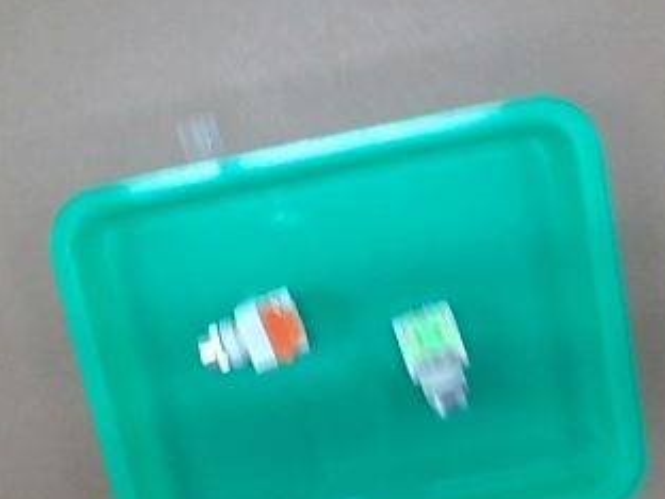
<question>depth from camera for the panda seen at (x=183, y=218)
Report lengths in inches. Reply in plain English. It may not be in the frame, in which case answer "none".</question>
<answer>none</answer>
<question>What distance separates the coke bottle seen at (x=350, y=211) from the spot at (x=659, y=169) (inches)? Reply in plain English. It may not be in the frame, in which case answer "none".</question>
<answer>none</answer>
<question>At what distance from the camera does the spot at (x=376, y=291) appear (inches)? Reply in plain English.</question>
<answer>Approximately 20.6 inches.</answer>
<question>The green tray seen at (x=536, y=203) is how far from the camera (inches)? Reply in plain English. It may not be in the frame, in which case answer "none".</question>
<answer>Roughly 20.2 inches from the viewpoint.</answer>
